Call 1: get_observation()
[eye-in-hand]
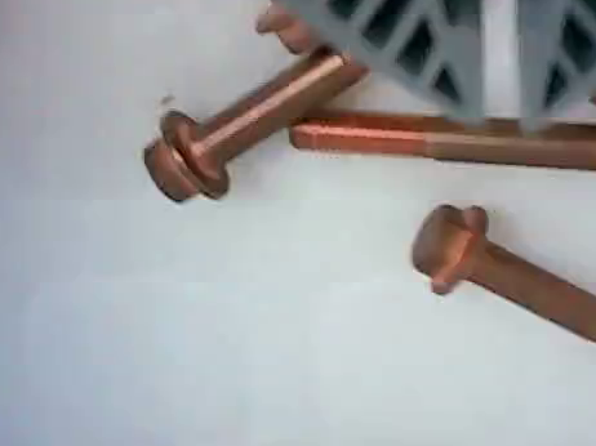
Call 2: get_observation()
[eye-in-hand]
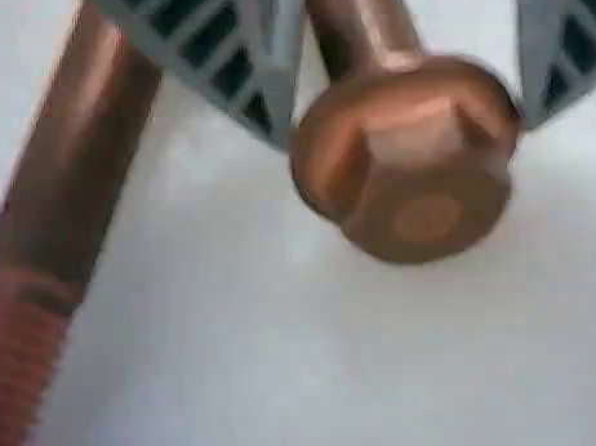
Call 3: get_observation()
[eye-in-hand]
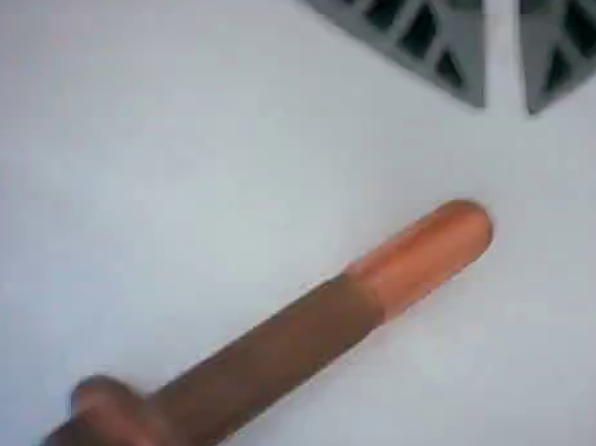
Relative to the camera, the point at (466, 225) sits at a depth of 153 mm.
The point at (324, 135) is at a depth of 174 mm.
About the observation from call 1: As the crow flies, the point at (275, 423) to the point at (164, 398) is 40 mm.
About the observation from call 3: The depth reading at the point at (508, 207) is 161 mm.
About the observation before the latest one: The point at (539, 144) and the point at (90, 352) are 118 mm apart.
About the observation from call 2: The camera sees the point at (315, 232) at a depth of 133 mm.
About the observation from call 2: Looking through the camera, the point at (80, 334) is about 149 mm away.
